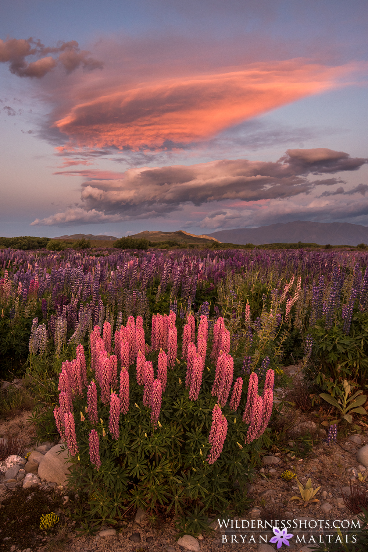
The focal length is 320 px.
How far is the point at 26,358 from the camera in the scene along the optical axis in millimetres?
7059

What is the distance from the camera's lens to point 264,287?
10133mm

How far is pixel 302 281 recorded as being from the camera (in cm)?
1152

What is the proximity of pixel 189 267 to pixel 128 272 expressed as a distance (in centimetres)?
235

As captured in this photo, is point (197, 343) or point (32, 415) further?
point (32, 415)

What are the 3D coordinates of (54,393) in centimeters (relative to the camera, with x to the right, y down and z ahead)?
(-212, 193, 532)

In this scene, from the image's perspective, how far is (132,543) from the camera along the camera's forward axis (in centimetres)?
315

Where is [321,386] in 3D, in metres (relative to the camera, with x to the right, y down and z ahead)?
(2.31, 1.86, 5.45)

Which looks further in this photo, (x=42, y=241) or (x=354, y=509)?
(x=42, y=241)

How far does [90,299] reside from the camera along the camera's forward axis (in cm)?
892

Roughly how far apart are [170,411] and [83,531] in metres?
1.40

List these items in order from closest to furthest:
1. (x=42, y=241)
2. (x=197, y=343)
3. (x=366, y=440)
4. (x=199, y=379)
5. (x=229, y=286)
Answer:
(x=199, y=379) < (x=197, y=343) < (x=366, y=440) < (x=229, y=286) < (x=42, y=241)

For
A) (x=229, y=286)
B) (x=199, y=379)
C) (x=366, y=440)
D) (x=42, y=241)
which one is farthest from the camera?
(x=42, y=241)

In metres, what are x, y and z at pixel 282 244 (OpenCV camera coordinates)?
(12.89, -4.11, 42.44)

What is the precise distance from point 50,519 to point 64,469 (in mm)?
590

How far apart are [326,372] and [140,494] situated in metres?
3.54

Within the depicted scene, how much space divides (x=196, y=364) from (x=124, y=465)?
1218 millimetres

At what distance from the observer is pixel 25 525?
3359mm

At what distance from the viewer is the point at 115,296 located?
28.9ft

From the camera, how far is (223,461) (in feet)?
10.6

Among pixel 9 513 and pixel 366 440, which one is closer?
pixel 9 513

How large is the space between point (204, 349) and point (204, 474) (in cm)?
117

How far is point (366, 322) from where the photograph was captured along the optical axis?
4.96m
